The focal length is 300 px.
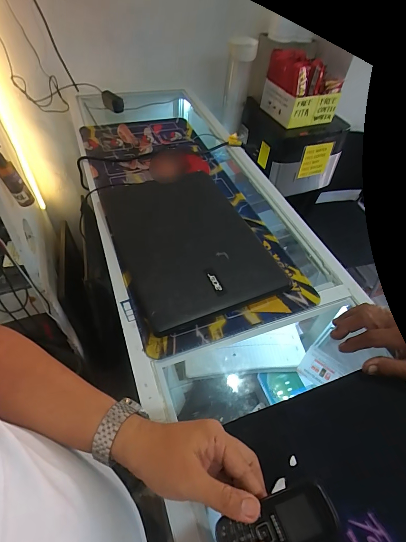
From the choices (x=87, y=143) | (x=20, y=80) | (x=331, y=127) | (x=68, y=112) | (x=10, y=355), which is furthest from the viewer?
(x=331, y=127)

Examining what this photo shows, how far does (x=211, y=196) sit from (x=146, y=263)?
0.218 metres

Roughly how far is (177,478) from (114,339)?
3.276ft

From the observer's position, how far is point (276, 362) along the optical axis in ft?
1.999

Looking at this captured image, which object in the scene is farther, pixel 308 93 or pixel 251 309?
pixel 308 93

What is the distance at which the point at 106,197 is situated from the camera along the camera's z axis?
1.964 ft

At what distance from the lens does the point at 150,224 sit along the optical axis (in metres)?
0.554

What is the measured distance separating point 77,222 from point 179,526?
1091mm

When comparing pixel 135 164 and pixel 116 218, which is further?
pixel 135 164

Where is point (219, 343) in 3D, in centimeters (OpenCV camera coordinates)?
(2.5, 10.8, 44.4)

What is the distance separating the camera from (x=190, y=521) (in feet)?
1.014

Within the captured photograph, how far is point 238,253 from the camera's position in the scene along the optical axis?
52.3 cm

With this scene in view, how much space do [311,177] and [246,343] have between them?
0.772 metres

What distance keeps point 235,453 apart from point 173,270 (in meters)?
0.287

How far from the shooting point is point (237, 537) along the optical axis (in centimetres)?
26.4

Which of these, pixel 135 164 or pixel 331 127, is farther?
pixel 331 127

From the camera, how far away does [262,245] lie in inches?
22.32

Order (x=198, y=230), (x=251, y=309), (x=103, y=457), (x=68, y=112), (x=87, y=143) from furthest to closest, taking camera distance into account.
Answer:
(x=68, y=112)
(x=87, y=143)
(x=198, y=230)
(x=251, y=309)
(x=103, y=457)

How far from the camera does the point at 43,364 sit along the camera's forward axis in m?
0.347

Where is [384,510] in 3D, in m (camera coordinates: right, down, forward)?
(0.212, 0.279, 0.348)

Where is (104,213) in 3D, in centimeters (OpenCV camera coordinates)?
(-19.2, -11.2, 57.9)

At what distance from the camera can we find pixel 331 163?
1124 mm

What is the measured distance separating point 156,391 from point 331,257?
38.3 cm
